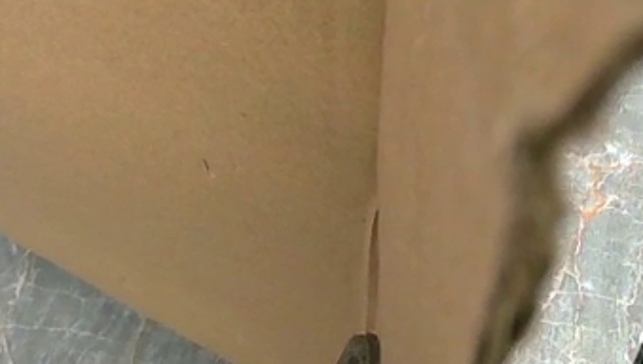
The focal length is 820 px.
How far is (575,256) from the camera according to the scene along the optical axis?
326 millimetres

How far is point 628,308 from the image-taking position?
318 mm

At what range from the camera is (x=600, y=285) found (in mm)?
322

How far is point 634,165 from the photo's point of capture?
1.129ft

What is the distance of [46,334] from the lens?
307 millimetres

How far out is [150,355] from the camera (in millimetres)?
305

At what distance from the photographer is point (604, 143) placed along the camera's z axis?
0.348 m

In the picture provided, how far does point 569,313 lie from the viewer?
0.316 m

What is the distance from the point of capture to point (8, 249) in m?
0.320
